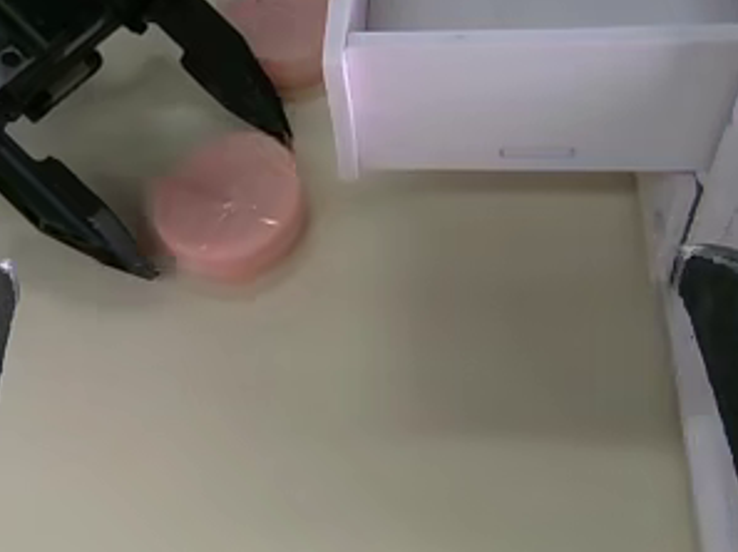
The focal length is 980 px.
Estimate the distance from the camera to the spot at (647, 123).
245 millimeters
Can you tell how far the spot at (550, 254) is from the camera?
328 millimeters
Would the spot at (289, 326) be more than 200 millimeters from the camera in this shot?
yes
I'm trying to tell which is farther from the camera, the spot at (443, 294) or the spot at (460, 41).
the spot at (443, 294)
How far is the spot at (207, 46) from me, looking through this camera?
338 millimeters
